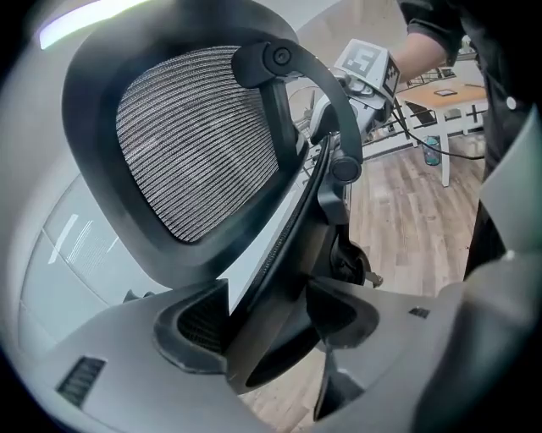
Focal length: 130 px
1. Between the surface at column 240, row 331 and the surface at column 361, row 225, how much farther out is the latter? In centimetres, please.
95.4
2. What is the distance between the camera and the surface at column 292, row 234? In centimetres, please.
10.5
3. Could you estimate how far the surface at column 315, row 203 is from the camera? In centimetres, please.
12.0
